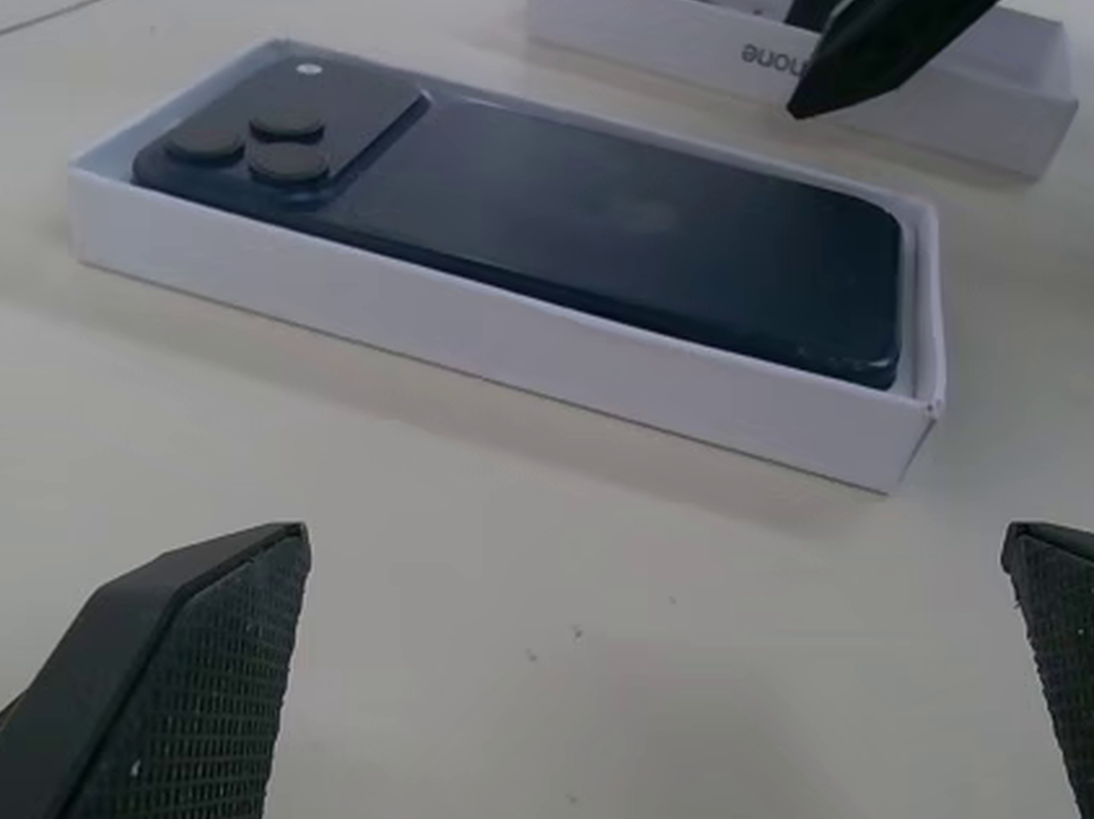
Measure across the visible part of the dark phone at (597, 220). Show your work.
Physical size: about 14.9 cm
Endpoints: (203, 110), (897, 305)
Size in pixels = sqrt((897 - 203)^2 + (305 - 110)^2) = 721 px
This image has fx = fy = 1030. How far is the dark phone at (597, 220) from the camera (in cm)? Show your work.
Depth = focal length * physical size / size in pixels = 1030 * 14.9 / 721 = 21.3 cm
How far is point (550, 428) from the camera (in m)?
0.195
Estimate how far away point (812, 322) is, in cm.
19.3
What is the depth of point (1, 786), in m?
0.059
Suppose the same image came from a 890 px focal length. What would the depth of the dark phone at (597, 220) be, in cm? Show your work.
Depth = focal length * physical size / size in pixels = 890 * 14.9 / 721 = 18.4 cm
